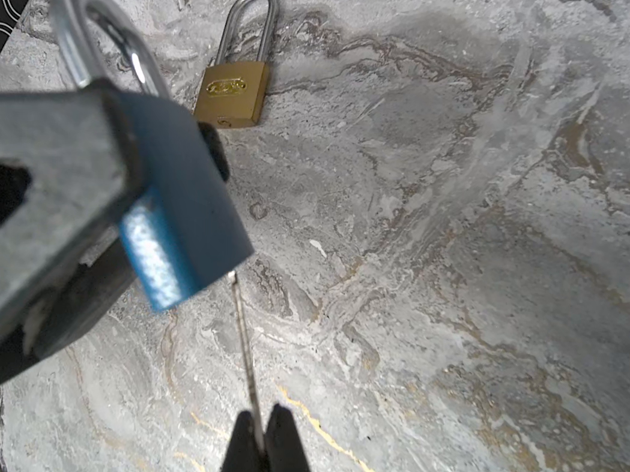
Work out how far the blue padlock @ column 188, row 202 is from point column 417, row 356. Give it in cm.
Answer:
Looks like 18.1 centimetres.
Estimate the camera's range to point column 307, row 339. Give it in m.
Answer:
It's 0.241 metres away.
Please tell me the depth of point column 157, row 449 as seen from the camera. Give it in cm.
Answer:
Its depth is about 25.6 centimetres.
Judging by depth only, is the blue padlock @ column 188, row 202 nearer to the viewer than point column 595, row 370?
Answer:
Yes.
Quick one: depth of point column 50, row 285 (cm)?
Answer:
6.1 centimetres.
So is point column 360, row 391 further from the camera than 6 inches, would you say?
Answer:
Yes.
